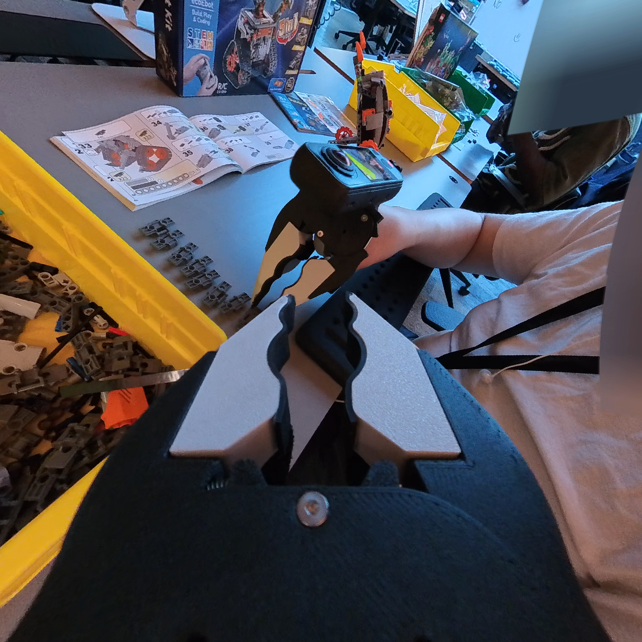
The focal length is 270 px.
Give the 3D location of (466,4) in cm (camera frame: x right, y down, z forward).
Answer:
(221.5, -482.4, 410.6)

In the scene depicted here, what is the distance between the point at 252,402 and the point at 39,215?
0.25m

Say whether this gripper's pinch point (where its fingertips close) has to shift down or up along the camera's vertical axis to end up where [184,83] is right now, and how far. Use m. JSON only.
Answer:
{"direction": "up", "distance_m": 0.376}

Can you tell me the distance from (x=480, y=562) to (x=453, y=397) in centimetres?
3.9

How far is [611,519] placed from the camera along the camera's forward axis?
0.19 meters

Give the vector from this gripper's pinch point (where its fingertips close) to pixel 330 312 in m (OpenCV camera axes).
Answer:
(0.013, 0.004, 0.174)

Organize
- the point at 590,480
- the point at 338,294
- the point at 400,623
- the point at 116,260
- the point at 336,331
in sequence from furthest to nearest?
the point at 338,294
the point at 336,331
the point at 590,480
the point at 116,260
the point at 400,623

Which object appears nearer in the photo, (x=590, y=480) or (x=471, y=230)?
(x=590, y=480)

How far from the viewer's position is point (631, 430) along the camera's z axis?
20.6cm

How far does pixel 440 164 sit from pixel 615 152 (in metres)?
0.59

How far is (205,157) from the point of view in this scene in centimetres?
37.1

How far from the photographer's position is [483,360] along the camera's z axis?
310 millimetres

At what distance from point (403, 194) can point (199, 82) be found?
0.45 m

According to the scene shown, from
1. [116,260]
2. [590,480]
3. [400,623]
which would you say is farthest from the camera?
[590,480]

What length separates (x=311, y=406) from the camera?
0.28 metres

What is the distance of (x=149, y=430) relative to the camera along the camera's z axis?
68 mm

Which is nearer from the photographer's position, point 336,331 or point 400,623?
point 400,623

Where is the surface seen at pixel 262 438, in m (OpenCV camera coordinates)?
(-0.015, 0.030, 0.069)

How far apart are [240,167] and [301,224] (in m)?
0.23

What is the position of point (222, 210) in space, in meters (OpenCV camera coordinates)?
(-0.133, -0.150, 0.365)

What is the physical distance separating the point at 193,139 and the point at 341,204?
1.103 ft

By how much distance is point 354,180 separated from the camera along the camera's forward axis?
16.9 cm

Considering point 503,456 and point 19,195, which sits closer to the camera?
point 503,456

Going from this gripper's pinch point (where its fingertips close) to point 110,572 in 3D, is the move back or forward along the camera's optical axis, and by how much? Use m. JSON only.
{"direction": "back", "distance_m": 0.110}

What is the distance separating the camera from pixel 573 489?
0.21 m

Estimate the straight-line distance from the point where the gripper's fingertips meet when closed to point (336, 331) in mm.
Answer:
164

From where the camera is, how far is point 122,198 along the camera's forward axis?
30.6 centimetres
